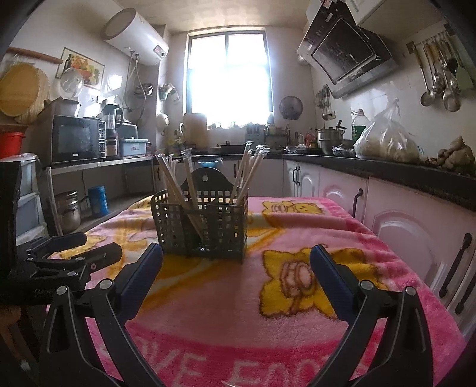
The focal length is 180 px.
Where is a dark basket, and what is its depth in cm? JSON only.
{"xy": [225, 222], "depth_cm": 30.2}
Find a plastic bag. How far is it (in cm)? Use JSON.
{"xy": [386, 140], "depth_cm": 42.4}
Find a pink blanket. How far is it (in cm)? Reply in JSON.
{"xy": [256, 321], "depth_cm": 18.0}
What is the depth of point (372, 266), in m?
0.23
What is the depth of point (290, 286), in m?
0.24
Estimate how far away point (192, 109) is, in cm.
217.1
